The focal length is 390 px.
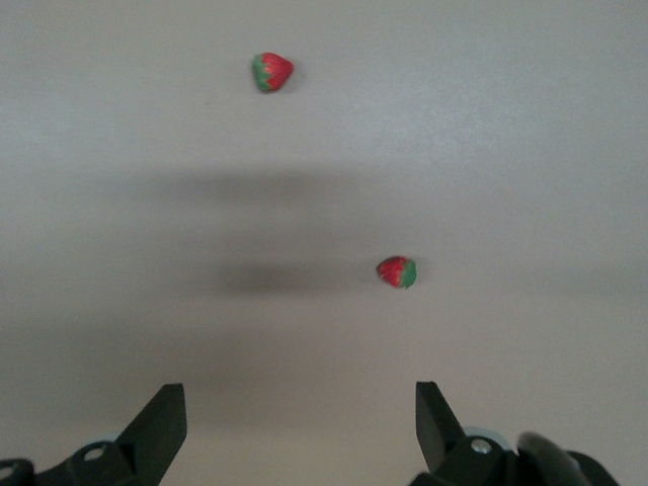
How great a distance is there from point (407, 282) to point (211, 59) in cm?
28.3

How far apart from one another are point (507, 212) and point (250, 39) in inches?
11.49

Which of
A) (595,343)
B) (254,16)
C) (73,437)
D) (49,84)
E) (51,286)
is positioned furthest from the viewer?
(73,437)

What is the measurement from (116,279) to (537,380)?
47.0 cm

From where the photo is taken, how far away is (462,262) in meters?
0.395

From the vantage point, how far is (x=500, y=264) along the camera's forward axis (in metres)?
0.392

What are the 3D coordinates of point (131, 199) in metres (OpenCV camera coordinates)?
(-0.202, -0.046, 0.402)

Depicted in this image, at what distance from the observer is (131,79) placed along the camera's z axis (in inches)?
14.68

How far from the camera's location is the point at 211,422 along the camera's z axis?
46.1 cm

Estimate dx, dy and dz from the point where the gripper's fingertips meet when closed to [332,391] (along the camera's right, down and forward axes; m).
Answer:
(0.018, 0.106, 0.277)

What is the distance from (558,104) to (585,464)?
34.8cm

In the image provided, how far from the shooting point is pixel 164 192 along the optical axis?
398 millimetres

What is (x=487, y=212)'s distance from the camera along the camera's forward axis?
0.380 metres

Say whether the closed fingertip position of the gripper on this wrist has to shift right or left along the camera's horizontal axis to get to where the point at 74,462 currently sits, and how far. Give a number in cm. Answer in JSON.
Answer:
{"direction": "left", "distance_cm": 5.5}

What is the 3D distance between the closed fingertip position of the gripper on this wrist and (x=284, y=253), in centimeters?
24.9

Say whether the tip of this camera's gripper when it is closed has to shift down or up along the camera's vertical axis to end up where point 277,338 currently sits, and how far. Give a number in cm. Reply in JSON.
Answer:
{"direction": "down", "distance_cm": 4.3}

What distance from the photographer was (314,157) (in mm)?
379

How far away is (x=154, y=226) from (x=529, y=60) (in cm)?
39.3

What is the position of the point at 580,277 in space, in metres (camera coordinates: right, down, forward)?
(0.255, 0.033, 0.390)

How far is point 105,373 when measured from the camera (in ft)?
1.494

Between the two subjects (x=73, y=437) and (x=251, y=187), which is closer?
(x=251, y=187)

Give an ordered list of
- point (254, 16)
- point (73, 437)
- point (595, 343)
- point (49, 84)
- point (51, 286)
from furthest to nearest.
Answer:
1. point (73, 437)
2. point (51, 286)
3. point (595, 343)
4. point (49, 84)
5. point (254, 16)

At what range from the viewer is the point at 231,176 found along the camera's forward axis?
389 millimetres

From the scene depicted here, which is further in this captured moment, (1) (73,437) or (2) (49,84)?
(1) (73,437)

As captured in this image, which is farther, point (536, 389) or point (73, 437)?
point (73, 437)

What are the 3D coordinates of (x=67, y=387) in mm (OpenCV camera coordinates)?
(-310, 171, 464)

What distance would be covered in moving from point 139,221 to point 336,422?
0.313 metres
